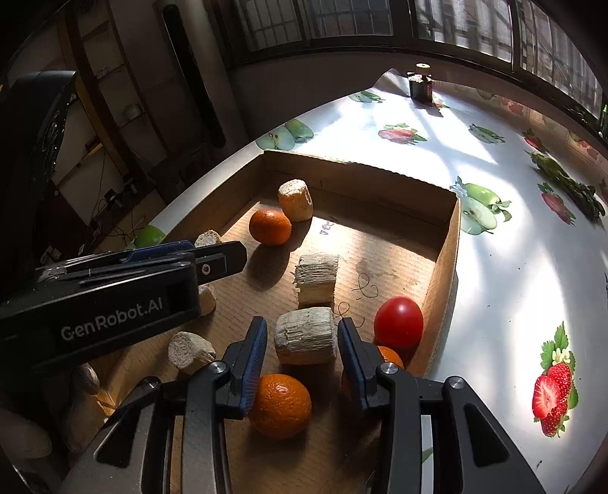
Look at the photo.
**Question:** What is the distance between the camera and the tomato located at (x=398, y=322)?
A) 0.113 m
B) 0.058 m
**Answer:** A)

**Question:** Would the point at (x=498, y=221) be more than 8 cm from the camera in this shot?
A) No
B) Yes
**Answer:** B)

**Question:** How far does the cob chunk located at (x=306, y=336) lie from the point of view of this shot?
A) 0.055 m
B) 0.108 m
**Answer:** B)

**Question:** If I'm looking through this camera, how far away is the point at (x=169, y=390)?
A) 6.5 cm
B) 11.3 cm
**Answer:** A)

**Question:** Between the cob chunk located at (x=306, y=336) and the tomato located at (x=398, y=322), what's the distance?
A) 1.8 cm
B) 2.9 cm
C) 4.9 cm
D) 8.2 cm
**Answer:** C)

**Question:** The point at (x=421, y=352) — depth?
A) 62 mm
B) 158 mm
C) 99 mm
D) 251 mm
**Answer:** C)

